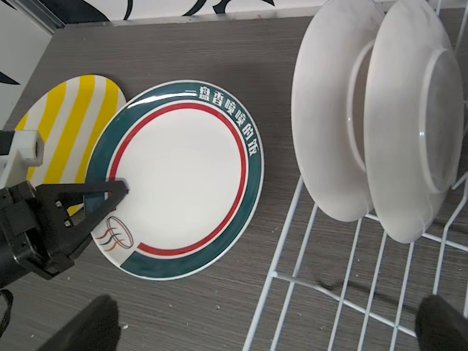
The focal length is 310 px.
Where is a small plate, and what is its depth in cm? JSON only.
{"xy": [179, 143], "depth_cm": 36.7}
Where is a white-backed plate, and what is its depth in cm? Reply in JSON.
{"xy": [337, 42], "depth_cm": 24.5}
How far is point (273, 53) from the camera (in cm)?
49.1
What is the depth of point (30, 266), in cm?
27.4
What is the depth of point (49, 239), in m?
0.294
